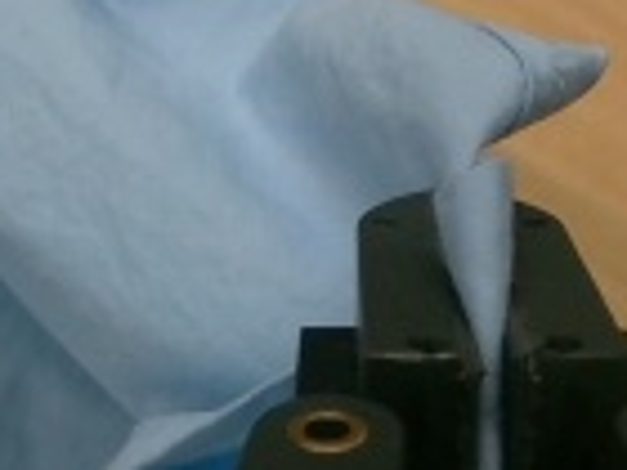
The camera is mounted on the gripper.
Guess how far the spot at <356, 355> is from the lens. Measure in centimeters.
It's roughly 8.9 centimeters from the lens.

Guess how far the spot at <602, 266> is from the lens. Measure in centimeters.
It's roughly 23.0 centimeters from the lens.

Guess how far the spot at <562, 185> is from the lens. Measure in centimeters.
It's roughly 24.4 centimeters from the lens.

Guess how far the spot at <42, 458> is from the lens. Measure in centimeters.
It's roughly 19.8 centimeters from the lens.

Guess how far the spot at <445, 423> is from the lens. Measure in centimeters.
It's roughly 7.9 centimeters from the lens.

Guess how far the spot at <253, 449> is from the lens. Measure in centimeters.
It's roughly 7.0 centimeters from the lens.

